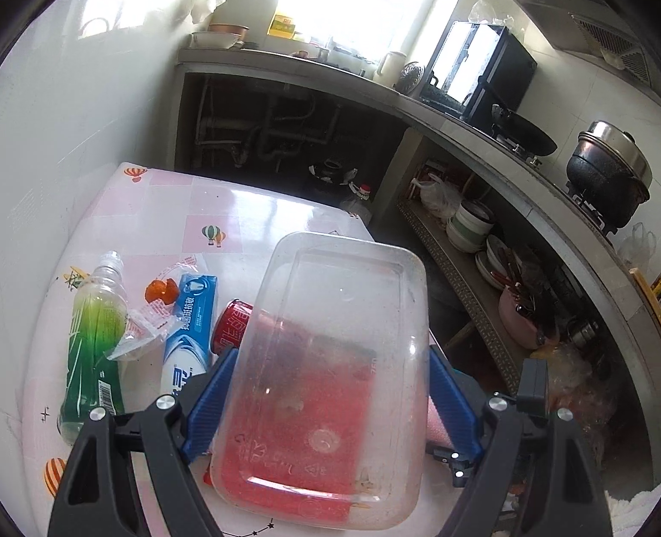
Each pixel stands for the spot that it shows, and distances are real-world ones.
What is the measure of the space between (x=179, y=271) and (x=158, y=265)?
0.245 ft

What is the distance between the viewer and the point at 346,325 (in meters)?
0.117

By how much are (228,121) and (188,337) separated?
1457 mm

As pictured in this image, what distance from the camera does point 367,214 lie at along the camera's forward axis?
45.37 inches

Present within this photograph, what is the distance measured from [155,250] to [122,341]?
19.9cm

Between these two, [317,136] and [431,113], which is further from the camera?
[317,136]

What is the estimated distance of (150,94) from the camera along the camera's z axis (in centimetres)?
52.8

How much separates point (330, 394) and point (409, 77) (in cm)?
172.7

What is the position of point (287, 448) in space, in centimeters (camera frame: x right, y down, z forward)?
(-1.6, 6.8, 8.2)

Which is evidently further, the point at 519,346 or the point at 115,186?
the point at 519,346

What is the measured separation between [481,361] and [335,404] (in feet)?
3.537

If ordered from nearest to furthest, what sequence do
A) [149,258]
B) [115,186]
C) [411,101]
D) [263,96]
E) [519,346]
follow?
[149,258] → [115,186] → [519,346] → [411,101] → [263,96]

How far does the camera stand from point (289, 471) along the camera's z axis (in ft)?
0.248

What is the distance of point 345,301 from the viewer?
0.410 ft

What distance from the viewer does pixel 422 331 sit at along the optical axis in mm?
113

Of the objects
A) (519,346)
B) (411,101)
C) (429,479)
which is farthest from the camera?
(411,101)

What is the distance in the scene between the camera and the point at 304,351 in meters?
0.109

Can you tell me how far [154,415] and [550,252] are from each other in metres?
1.158

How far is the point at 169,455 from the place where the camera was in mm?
46

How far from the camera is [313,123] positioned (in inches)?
50.03

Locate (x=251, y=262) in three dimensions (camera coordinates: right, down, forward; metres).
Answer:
(-0.116, -0.009, 0.379)

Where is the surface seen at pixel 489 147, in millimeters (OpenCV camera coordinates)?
(445, -344, 582)

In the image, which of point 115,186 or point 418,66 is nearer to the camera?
point 115,186
